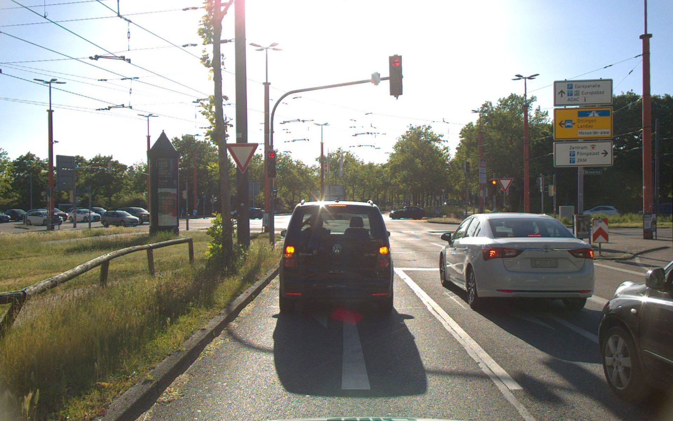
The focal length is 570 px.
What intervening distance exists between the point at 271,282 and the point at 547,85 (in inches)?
625

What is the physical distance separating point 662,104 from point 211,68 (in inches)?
2581

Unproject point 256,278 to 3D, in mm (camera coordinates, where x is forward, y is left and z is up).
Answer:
(11163, 1683, -1339)

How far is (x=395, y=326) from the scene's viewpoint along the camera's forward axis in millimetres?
7559

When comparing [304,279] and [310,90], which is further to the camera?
[310,90]

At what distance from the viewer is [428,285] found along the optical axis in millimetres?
11499

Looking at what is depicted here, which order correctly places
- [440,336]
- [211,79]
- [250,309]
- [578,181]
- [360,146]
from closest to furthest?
[440,336] < [250,309] < [211,79] < [360,146] < [578,181]

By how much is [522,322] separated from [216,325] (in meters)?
4.09

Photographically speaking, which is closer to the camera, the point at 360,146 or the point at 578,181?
the point at 360,146

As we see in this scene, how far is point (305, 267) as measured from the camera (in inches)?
313

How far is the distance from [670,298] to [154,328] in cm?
467

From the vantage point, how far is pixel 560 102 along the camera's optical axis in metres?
22.4

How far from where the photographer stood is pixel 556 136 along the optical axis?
22477 millimetres

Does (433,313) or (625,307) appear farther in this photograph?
(433,313)

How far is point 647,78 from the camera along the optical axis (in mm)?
29475

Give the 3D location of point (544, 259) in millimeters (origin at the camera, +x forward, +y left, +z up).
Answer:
(8184, -2921, -721)

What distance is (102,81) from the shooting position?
877 inches

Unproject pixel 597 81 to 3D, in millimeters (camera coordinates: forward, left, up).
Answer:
(22212, -10029, 4685)

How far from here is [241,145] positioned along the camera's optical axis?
1447 cm

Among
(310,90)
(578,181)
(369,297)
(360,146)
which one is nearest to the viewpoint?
(369,297)

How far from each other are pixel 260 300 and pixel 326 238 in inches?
59.3

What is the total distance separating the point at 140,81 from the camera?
72.3 feet

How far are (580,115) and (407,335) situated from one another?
18247 millimetres
